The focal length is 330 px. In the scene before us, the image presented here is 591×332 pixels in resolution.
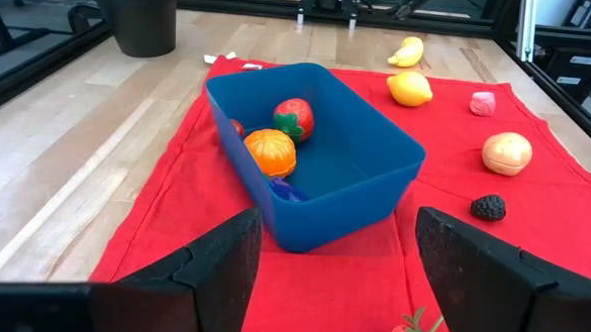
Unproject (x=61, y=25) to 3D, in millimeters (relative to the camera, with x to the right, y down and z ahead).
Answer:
(-2035, -1220, 2874)

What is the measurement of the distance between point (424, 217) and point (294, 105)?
0.813 feet

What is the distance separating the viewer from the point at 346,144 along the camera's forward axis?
1.102 ft

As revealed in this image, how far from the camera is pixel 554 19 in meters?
2.684

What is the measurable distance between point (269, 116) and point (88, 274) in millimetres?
220

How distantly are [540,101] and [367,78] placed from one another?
0.255 m

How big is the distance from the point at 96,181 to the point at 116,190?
2.5 centimetres

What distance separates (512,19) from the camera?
62.6 centimetres

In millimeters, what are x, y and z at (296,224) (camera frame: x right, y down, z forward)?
(1, 38, 214)

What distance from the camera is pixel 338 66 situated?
0.509 meters

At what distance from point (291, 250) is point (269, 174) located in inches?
2.83

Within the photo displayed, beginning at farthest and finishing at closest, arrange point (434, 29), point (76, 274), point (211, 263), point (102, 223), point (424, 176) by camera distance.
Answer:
1. point (434, 29)
2. point (424, 176)
3. point (102, 223)
4. point (76, 274)
5. point (211, 263)

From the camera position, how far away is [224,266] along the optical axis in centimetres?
7.5

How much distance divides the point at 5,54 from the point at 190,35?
8.719ft

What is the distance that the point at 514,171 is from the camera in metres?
0.308

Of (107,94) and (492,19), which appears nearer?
(107,94)

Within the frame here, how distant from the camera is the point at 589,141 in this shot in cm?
38.5

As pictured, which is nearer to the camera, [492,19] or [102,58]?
[102,58]

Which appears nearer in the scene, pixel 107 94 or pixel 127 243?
pixel 127 243

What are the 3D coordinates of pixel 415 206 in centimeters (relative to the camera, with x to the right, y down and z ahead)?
(10.5, 3.5, 28.3)

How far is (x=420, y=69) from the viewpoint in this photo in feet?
1.707

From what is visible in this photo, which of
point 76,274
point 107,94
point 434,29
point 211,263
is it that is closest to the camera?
point 211,263

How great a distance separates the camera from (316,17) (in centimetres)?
67.1
